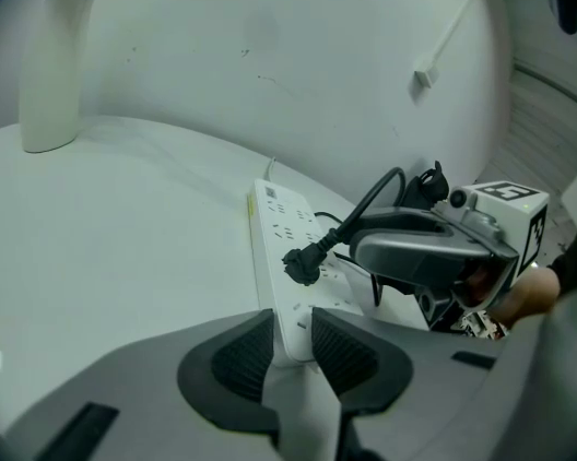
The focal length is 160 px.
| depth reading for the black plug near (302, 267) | 14 cm |
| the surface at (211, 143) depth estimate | 30 cm |
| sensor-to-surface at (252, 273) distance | 16 cm |
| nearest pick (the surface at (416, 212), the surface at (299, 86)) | The surface at (416, 212) |
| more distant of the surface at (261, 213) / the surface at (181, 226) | The surface at (261, 213) |
